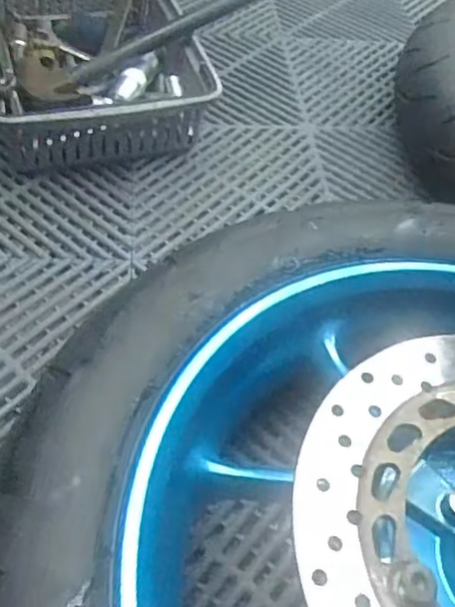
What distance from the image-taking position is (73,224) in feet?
2.040

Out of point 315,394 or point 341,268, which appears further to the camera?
point 315,394

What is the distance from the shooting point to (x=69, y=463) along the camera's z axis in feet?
1.114

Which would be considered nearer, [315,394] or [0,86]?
[315,394]

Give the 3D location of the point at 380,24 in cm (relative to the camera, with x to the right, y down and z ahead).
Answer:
(21.9, -39.7, 91.8)

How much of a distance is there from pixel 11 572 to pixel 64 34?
2.171ft

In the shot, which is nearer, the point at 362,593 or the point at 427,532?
the point at 362,593

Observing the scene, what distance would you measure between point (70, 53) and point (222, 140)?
20.8cm

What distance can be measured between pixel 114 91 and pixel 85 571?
0.491 metres

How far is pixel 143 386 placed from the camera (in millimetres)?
377

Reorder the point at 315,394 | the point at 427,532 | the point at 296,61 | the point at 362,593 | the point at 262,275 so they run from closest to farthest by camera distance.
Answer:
the point at 362,593 < the point at 427,532 < the point at 262,275 < the point at 315,394 < the point at 296,61

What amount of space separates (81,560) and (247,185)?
44.7 cm

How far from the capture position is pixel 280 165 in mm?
709

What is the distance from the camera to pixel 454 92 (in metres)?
0.624

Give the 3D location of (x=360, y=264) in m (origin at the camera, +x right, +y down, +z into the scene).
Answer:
(0.090, -0.028, 0.454)

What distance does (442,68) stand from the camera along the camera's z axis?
25.35 inches

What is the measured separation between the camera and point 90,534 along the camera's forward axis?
1.069 feet

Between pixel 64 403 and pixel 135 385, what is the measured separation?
0.128 feet

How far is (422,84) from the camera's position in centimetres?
65.5

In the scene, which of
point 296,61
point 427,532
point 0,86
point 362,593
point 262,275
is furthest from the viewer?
point 296,61

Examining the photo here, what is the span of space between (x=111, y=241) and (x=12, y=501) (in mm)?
322

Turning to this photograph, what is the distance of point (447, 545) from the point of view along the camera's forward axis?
358 millimetres

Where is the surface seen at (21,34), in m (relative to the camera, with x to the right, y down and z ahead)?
(-0.249, -0.324, 0.770)
